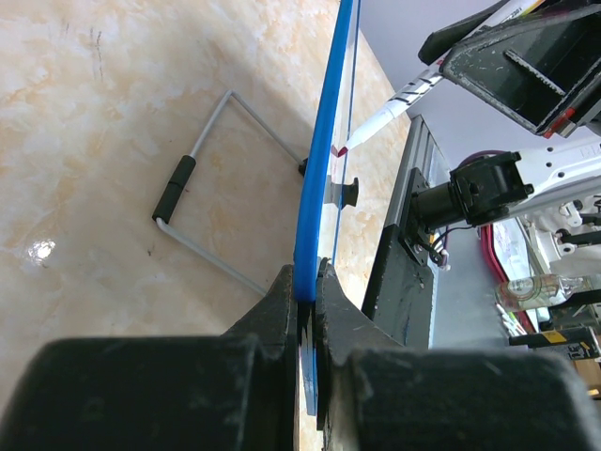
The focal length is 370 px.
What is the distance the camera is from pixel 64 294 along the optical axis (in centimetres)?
17.6

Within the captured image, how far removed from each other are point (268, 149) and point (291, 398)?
0.985 feet

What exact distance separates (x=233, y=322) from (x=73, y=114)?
0.160m

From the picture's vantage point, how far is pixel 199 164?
0.269 m

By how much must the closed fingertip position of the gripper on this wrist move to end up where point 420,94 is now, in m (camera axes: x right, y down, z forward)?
(0.058, -0.087, 0.040)

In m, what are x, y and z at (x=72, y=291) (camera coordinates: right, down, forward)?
(-0.115, 0.032, 0.180)

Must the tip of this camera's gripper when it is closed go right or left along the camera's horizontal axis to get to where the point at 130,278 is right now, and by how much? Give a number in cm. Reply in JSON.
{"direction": "left", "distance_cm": 9.9}

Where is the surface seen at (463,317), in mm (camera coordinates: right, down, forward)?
(265, 152, 612)

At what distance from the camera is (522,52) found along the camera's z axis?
18.6cm

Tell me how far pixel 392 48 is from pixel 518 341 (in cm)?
63.6

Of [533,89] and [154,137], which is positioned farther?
[154,137]

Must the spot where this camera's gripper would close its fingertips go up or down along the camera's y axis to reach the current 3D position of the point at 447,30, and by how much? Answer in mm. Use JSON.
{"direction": "up", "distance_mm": 118}

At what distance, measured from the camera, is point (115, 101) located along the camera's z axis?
0.755 feet

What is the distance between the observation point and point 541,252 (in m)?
1.340

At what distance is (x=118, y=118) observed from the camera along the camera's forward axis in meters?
0.228

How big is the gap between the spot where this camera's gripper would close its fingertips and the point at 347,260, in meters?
0.245

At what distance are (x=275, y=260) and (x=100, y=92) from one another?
0.170 meters

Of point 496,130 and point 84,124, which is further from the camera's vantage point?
point 496,130

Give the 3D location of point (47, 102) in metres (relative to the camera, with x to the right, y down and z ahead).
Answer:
(-0.140, -0.067, 0.197)

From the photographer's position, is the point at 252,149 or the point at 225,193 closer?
the point at 225,193

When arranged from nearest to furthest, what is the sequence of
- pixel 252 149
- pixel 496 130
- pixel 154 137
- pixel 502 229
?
pixel 154 137, pixel 252 149, pixel 496 130, pixel 502 229

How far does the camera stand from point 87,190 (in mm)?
200

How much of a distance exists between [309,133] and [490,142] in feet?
1.835

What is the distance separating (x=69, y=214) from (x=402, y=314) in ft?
1.192

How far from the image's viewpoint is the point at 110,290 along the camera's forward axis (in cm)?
19.4

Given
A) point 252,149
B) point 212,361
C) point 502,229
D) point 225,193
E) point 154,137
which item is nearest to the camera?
point 212,361

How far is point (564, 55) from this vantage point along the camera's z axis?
196mm
